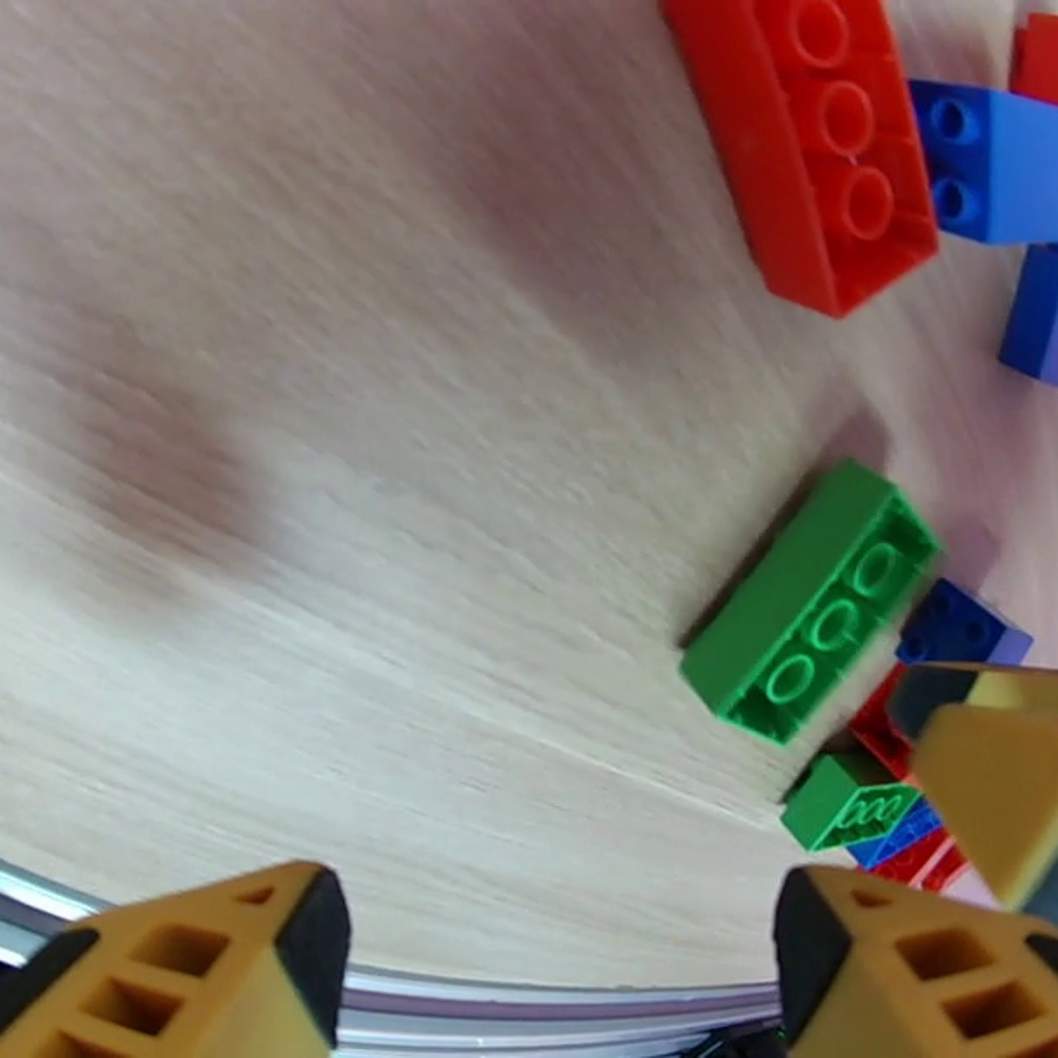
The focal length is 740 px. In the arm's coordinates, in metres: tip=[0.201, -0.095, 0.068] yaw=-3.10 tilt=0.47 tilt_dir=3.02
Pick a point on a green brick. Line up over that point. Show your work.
Green brick: pixel (851, 555)
Spot straight below the gripper: (420, 642)
Gap right in the picture ≈ 0.088 m
Gap up in the picture ≈ 0.008 m
Picture right, in the arm's axes = (cos(yaw), sin(yaw)) = (cos(-3.10), sin(-3.10)) = (-0.999, -0.042)
Picture up, in the arm's axes = (-sin(yaw), cos(yaw)) = (0.042, -0.999)
Move = gap right × picture right + gap up × picture up = 0.088 × (-0.999, -0.042) + 0.008 × (0.042, -0.999) = (-0.088, -0.012) m
Target = tip + move = (0.201, -0.095) + (-0.088, -0.012) = (0.113, -0.107) m
Length of the move = √((-0.088)² + (-0.012)²) = 0.089 m
Already lined up (within 0.02 m)? 0.089 ≥ 0.02, so no
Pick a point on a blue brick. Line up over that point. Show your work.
Blue brick: pixel (996, 148)
Spot straight below the gripper: (420, 642)
Gap right in the picture ≈ 0.101 m
Gap up in the picture ≈ 0.099 m
Picture right, in the arm's axes = (cos(yaw), sin(yaw)) = (cos(-3.10), sin(-3.10)) = (-0.999, -0.042)
Picture up, in the arm's axes = (-sin(yaw), cos(yaw)) = (0.042, -0.999)
Move = gap right × picture right + gap up × picture up = 0.101 × (-0.999, -0.042) + 0.099 × (0.042, -0.999) = (-0.097, -0.103) m
Target = tip + move = (0.201, -0.095) + (-0.097, -0.103) = (0.104, -0.198) m
Length of the move = √((-0.097)² + (-0.103)²) = 0.141 m
Already lined up (within 0.02 m)? 0.141 ≥ 0.02, so no
